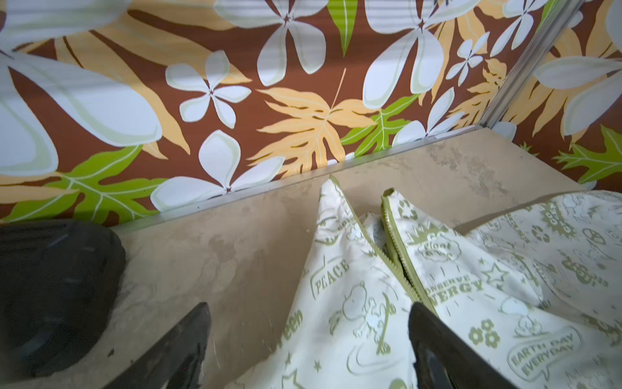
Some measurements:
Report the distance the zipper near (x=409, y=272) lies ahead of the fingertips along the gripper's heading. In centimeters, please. 11.6 centimeters
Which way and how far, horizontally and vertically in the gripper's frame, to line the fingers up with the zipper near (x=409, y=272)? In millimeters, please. right 111 millimeters, then down 95 millimeters
